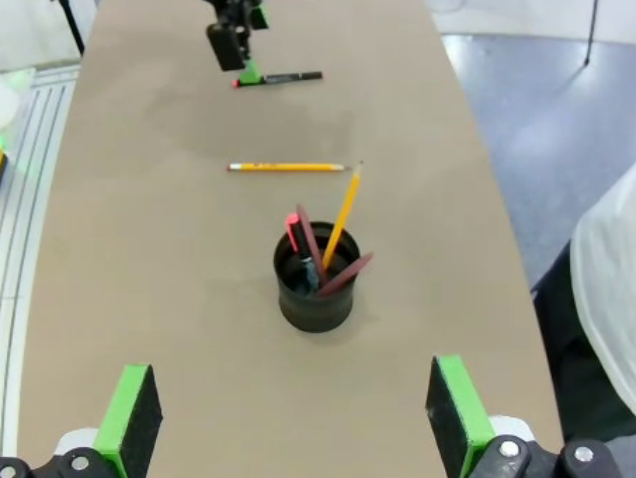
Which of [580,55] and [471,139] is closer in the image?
[471,139]

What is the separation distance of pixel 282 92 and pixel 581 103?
5.938 ft

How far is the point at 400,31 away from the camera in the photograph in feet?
2.60

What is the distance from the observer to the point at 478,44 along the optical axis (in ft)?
7.09

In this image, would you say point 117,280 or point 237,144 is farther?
point 237,144

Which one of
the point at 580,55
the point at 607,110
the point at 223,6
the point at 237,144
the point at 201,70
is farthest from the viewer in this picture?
the point at 580,55

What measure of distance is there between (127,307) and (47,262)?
13.4cm

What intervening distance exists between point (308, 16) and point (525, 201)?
1.24m

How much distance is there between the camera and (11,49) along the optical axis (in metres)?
1.79

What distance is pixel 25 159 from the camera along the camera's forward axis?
826 millimetres

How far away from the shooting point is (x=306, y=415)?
504 mm

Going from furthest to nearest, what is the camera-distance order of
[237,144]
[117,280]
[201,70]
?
[201,70] > [237,144] > [117,280]

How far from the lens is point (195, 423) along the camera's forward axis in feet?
1.63

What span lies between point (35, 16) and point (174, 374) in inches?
74.87

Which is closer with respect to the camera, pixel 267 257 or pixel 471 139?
pixel 267 257

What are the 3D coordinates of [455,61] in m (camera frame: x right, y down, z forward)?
(0.612, -0.776, 2.102)

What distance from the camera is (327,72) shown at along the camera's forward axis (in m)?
0.74

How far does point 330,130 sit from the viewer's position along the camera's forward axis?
27.01 inches

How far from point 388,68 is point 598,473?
0.73 meters

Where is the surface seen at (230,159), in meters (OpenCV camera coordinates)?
(-0.114, -0.105, 0.661)

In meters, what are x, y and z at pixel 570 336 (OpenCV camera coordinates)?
(0.397, 0.153, 0.724)

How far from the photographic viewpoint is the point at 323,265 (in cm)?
50.6

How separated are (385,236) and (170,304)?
263 mm
